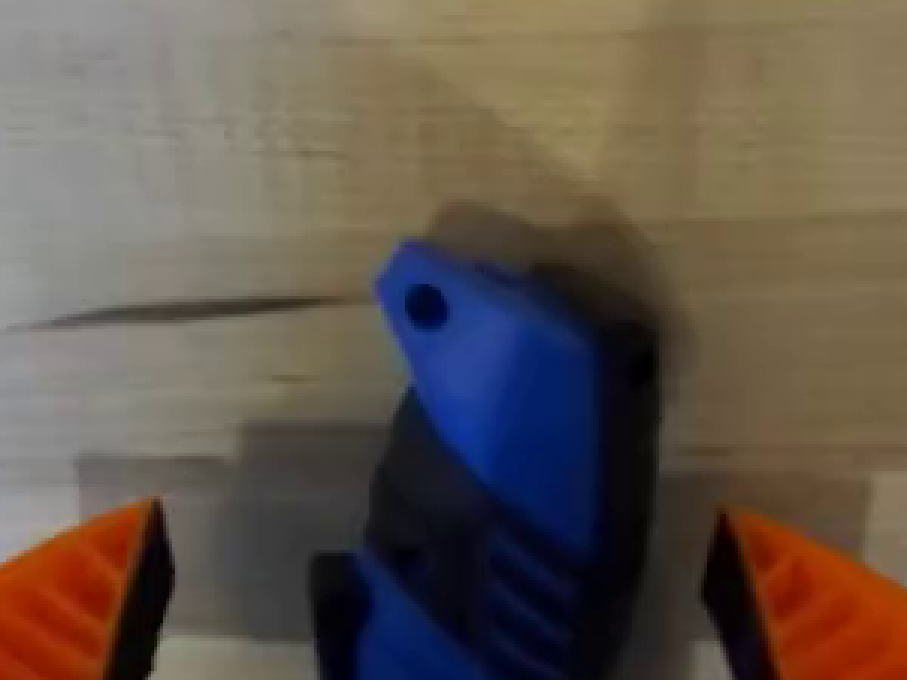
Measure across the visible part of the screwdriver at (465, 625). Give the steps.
True span ≈ 5.4 cm
Opposite edges: (309, 590), (618, 660)
Span in pixels = √((618 - 309)² + (660 - 590)²) = 317 px
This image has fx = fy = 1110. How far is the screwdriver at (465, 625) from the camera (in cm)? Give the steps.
Depth = focal length · true span / span in pixels = 1110 · 5.4 / 317 = 18.9 cm
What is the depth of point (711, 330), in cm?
19.5
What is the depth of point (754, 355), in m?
0.20
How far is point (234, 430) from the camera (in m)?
0.21
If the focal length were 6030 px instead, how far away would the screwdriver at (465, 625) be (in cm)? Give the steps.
Depth = focal length · true span / span in pixels = 6030 · 5.4 / 317 = 102.7 cm
